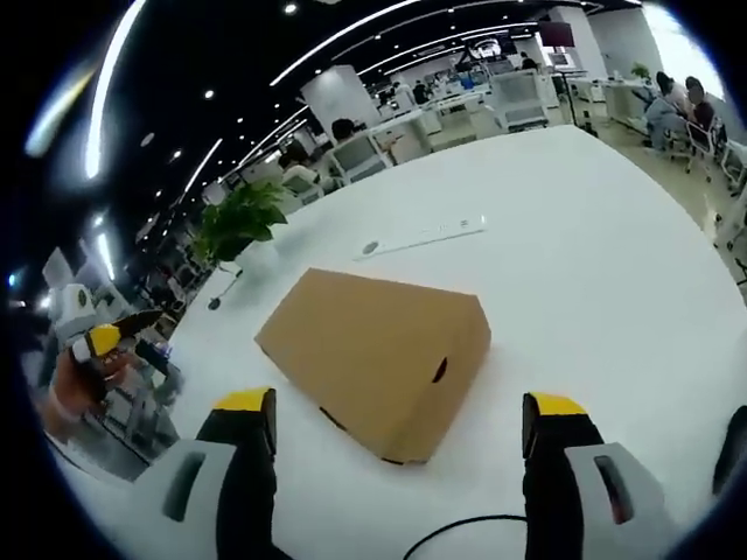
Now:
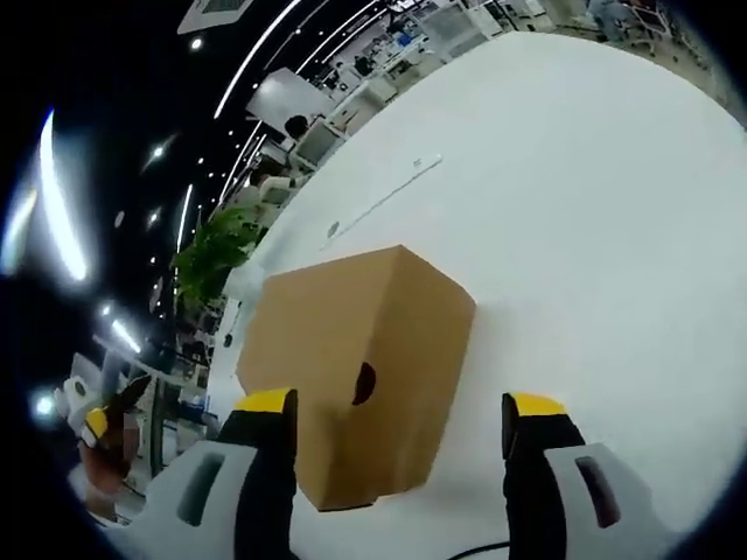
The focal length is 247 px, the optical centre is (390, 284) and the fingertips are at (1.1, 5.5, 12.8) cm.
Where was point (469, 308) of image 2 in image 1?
[488, 344]
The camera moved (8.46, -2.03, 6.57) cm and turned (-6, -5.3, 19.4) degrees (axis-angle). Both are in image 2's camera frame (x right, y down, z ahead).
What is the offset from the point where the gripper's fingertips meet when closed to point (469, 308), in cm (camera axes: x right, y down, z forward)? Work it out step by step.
Match in image 1: (488, 344)
Lens distortion: too large to triangulate
Estimated depth ≈ 17.9 cm
Right of the camera ≈ 6.0 cm
Down from the camera ≈ 1.8 cm
From the fingertips = (right, down, depth) - fingertips = (6.0, 1.8, 17.9) - (1.1, 5.5, 12.8) = (4.9, -3.7, 5.1) cm
Between the fingers? no
